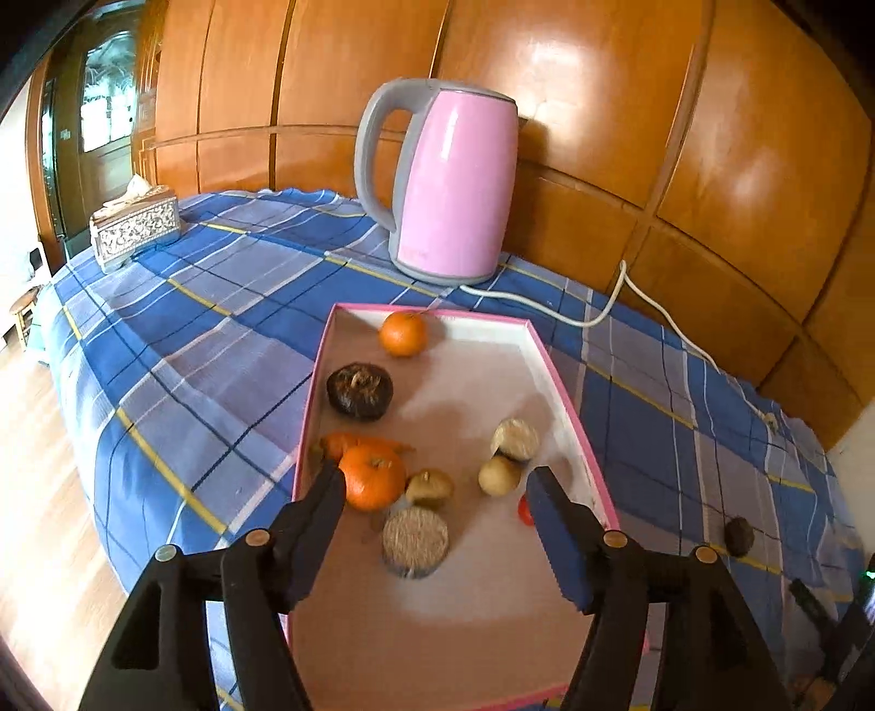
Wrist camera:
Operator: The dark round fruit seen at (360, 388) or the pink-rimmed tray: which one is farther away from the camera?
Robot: the dark round fruit
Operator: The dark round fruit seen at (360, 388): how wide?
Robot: 47 mm
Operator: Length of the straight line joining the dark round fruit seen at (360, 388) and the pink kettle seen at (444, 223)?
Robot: 220 mm
